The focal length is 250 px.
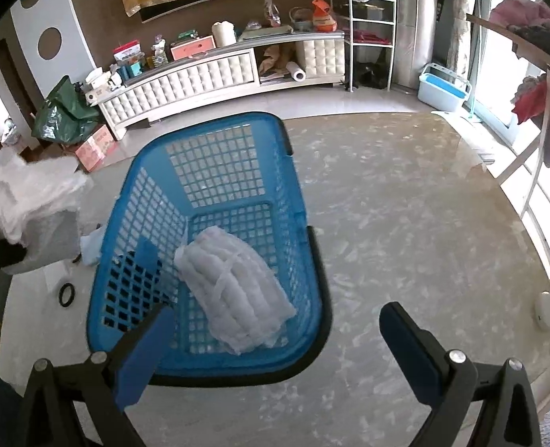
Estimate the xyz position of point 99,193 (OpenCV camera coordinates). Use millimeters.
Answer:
(-400, -74, 450)

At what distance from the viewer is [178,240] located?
0.997 ft

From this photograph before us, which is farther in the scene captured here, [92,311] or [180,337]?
[180,337]

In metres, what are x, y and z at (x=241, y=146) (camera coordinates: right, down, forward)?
(-0.040, -0.092, 0.283)

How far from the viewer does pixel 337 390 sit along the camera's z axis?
0.643 ft

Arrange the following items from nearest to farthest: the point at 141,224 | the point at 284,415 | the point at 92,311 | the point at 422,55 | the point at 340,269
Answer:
the point at 92,311, the point at 284,415, the point at 141,224, the point at 340,269, the point at 422,55

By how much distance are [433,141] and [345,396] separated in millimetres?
470

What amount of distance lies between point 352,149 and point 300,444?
0.430 meters

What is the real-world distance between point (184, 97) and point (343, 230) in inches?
60.84

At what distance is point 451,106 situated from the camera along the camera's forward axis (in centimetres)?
113.0

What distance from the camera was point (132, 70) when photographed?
114.6 cm

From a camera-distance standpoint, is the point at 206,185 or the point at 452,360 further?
the point at 206,185

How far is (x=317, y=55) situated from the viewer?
127.8 cm

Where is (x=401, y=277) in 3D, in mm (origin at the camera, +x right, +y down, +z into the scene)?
(149, 62, 255)

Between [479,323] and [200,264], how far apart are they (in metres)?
0.349

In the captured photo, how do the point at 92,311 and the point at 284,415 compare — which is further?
the point at 284,415

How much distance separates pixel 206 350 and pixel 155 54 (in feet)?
5.239

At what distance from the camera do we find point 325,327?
0.119 metres

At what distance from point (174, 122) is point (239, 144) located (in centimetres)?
147.0

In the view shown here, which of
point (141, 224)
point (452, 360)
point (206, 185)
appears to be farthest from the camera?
point (206, 185)

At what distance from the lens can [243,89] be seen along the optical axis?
1.421 metres

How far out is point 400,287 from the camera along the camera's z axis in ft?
0.813

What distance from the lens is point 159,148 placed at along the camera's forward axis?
0.855ft
